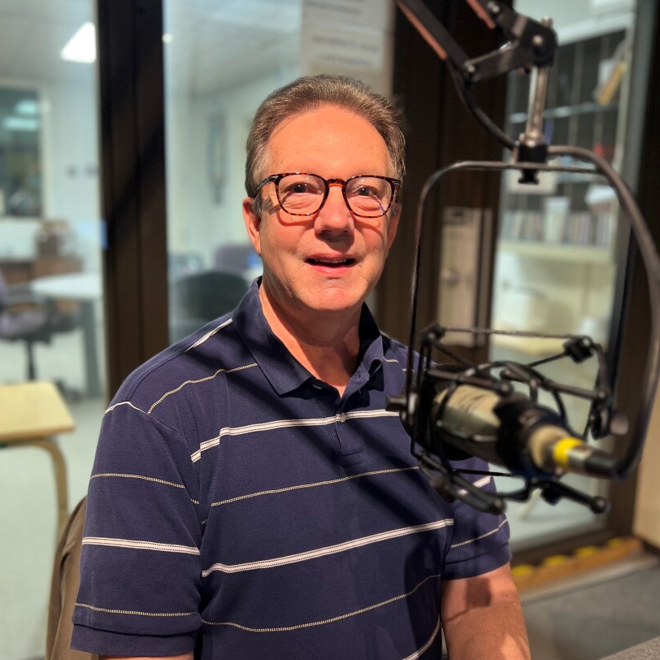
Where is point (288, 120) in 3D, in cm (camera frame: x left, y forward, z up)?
(6, 95, 30)

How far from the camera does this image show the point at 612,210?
282 centimetres

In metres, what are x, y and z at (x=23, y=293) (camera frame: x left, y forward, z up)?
(0.96, 2.08, 0.12)

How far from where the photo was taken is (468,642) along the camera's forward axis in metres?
1.01

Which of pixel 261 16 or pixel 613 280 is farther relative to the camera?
pixel 613 280

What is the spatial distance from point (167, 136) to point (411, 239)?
789 millimetres

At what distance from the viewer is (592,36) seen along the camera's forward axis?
3338 millimetres

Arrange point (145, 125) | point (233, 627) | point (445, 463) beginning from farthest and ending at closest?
point (145, 125) → point (233, 627) → point (445, 463)

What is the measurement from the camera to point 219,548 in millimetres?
885

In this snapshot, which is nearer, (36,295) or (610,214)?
(36,295)

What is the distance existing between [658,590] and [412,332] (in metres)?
2.52

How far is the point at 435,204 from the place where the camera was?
213 cm

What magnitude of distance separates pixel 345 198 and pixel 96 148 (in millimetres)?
1104

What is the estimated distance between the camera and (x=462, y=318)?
2.23 m

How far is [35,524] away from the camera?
204 cm

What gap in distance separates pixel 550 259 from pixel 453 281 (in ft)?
4.28

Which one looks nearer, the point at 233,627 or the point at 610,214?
the point at 233,627

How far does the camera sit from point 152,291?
180 centimetres

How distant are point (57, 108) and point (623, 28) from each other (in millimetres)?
2662

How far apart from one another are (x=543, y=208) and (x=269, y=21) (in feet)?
7.56

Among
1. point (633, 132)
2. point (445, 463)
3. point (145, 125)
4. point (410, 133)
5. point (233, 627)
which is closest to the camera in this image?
point (445, 463)

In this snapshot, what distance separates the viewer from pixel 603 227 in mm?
3007

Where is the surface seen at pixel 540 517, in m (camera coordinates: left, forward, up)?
(-0.89, 2.76, -0.79)
